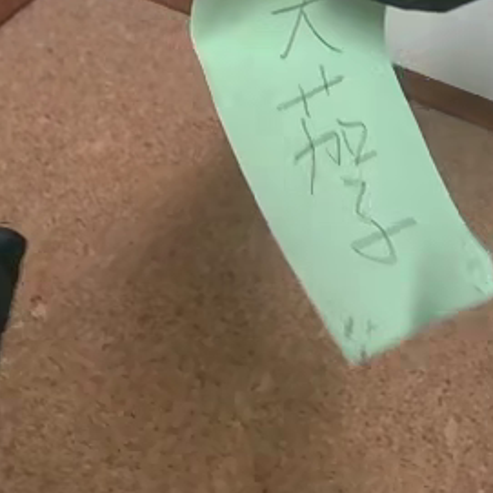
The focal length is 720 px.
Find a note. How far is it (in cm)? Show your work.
Position in the image: (337, 146)
Endpoints: (247, 186), (412, 114)
Apparent size = √((412 − 247)² + (186 − 114)²) = 180 px
Real size ≈ 3.5 cm
Distance = focal length × real size / apparent size = 720 × 3.5 / 180 = 14.0 cm
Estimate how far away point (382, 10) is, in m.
0.14
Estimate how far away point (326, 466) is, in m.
0.17
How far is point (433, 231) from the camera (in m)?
0.12
